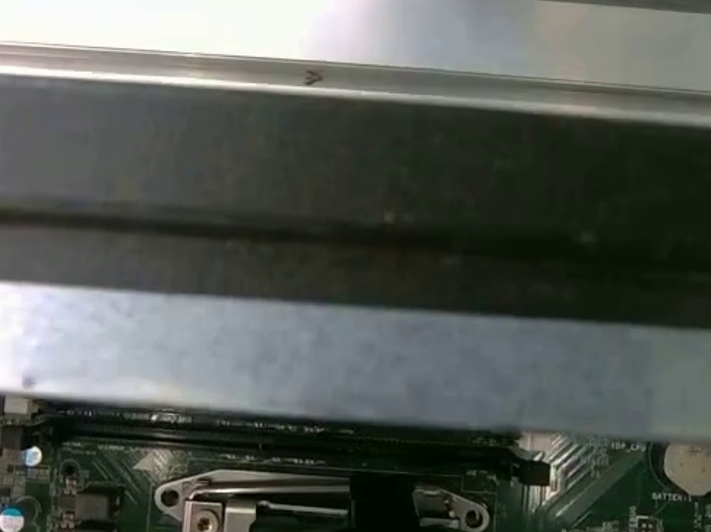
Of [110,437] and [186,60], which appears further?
[186,60]

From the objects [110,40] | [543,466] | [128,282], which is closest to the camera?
[128,282]

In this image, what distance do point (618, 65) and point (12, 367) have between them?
8.56 inches

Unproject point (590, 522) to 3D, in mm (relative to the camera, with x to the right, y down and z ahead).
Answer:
(73, 80, 179)

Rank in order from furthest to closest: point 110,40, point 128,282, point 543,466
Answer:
point 110,40
point 543,466
point 128,282

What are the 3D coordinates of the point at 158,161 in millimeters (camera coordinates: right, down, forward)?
(-31, -17, 92)

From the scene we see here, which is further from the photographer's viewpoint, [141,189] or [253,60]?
[253,60]

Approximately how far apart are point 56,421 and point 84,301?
0.098 m

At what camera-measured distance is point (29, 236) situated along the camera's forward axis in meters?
0.091

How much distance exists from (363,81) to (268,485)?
0.474ft

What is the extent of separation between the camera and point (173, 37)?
8.42 inches

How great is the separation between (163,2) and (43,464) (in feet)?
0.545

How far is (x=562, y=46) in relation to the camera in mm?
217

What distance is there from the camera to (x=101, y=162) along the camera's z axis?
0.300 ft

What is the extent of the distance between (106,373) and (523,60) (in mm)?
186

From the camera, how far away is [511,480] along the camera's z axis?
0.579ft

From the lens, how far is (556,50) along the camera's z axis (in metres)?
0.217

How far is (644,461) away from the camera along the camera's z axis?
18.1 centimetres

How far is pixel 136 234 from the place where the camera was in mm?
91

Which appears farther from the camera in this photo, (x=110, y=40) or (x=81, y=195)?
(x=110, y=40)

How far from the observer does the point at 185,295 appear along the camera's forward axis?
9.1 cm

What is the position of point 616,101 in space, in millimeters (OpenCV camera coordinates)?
(97, -61, 217)

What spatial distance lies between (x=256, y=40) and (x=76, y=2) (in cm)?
6.9
